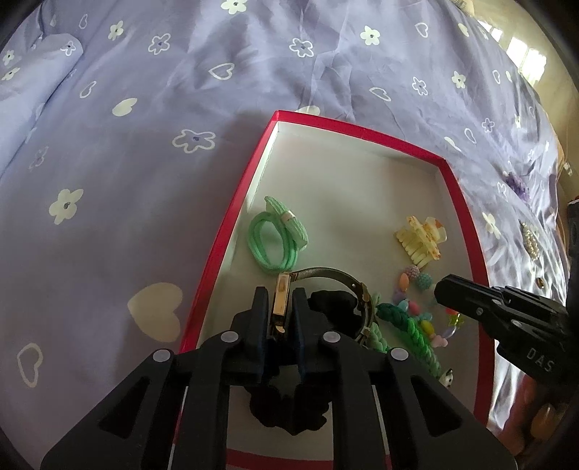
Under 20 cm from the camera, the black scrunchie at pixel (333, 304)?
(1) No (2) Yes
(2) Yes
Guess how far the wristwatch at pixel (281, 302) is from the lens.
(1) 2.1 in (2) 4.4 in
(2) 4.4 in
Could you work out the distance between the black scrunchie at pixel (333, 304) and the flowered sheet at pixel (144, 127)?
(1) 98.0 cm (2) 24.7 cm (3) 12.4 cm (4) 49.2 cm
(2) 24.7 cm
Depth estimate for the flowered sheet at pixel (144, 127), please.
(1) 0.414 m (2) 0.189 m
(2) 0.189 m
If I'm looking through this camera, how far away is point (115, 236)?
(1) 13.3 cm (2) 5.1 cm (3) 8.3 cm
(1) 13.3 cm
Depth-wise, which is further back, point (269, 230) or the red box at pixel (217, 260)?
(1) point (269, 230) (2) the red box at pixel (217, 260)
(1) point (269, 230)
